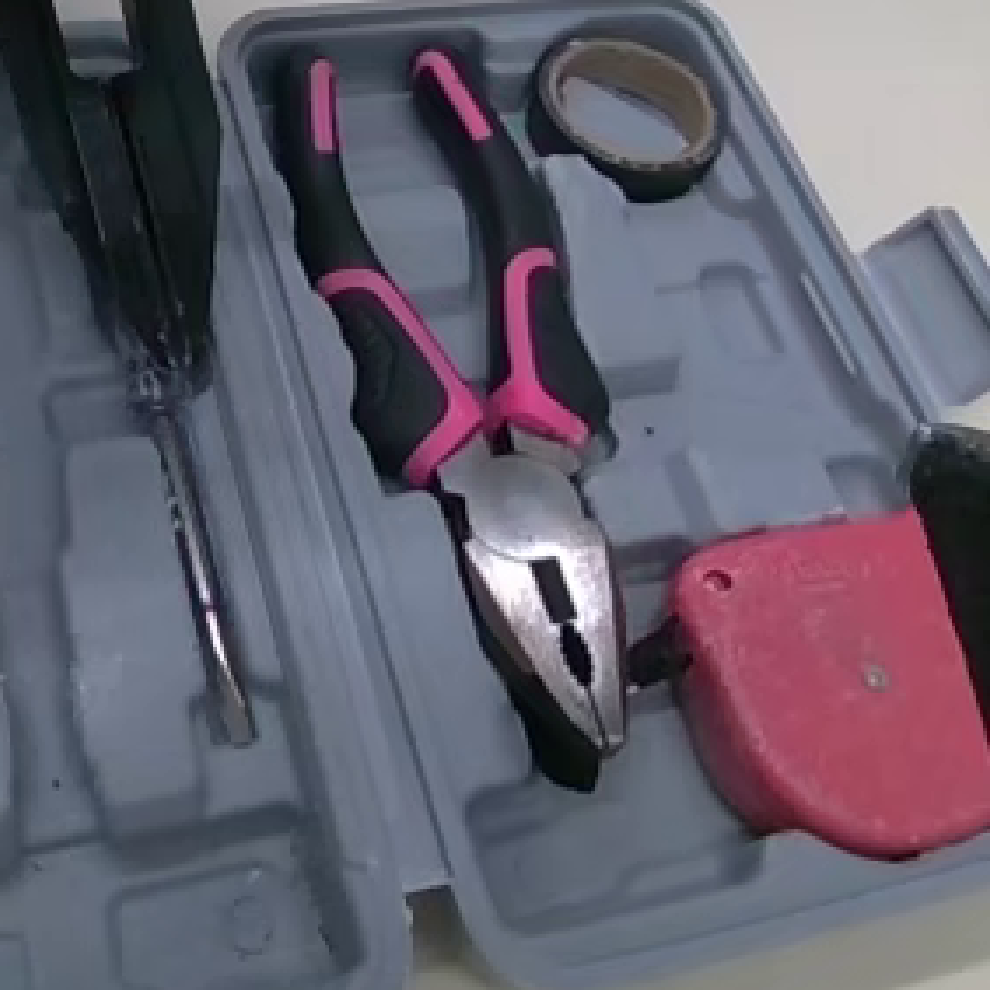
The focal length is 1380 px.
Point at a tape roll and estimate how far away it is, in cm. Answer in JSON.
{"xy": [638, 71], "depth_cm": 31.4}
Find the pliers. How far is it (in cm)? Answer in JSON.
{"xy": [498, 456], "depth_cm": 24.7}
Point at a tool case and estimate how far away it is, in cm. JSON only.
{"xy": [148, 918], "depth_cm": 20.2}
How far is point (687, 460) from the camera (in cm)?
25.8
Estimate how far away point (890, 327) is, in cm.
27.4
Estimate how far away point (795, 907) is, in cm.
21.5
